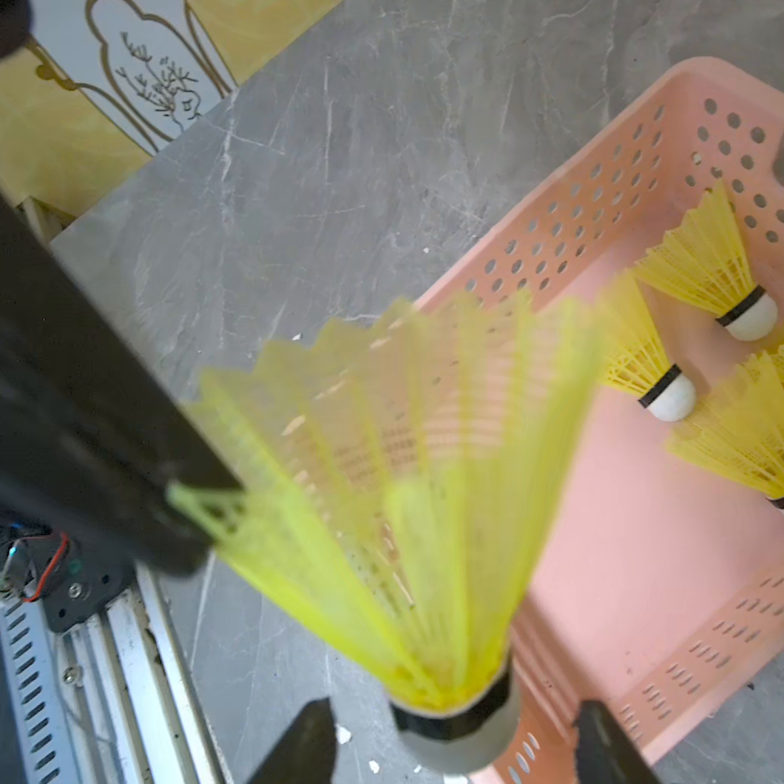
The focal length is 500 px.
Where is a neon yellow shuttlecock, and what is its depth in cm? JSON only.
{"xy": [697, 269], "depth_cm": 27.2}
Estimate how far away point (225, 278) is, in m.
0.43
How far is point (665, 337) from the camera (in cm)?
30.7
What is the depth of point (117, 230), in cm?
48.2
